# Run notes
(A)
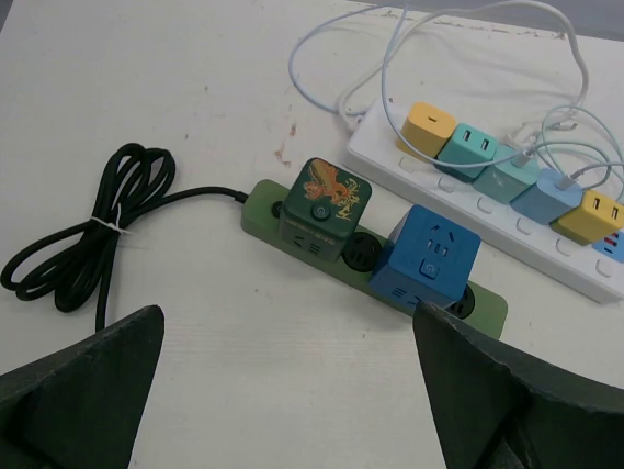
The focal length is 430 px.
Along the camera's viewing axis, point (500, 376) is 8.3 cm out.
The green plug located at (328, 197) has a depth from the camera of 31.7 cm.
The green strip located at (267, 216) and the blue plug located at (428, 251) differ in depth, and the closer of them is the blue plug.
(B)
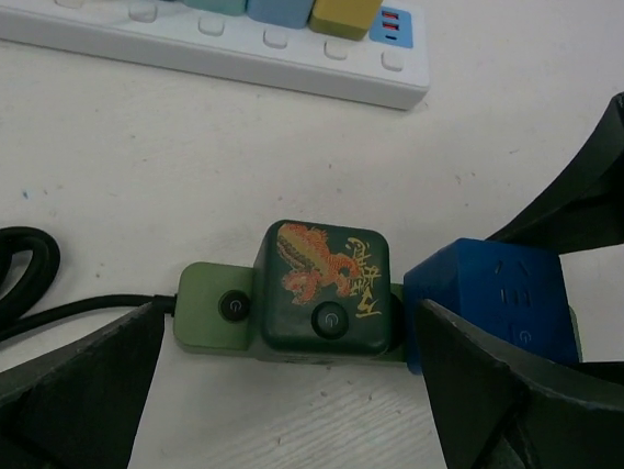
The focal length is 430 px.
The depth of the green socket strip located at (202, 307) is 22.2 cm.
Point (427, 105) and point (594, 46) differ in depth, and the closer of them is point (427, 105).
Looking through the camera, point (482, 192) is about 32.6 cm away.
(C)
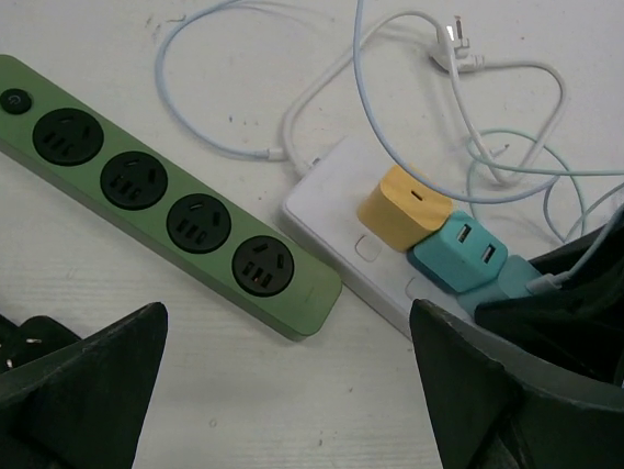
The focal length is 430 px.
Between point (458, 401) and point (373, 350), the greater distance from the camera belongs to point (373, 350).
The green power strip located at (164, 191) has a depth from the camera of 24.6 cm.
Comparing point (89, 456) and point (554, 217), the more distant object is point (554, 217).
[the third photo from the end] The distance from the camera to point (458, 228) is 32.3 cm.
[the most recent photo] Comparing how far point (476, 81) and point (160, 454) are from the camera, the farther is point (476, 81).
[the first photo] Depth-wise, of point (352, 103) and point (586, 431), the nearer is point (586, 431).
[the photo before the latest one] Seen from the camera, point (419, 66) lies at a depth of 30.7 cm.
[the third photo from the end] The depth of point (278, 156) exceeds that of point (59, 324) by 8.5 cm.
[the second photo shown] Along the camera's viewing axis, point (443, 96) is 34.4 cm out.
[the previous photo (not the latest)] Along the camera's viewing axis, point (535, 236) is 20.7 cm out.
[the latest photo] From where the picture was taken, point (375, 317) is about 28.7 cm away.
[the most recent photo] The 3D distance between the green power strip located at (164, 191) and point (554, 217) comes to 30.8 cm.
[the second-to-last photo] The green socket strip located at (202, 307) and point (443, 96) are 25.2 cm apart.
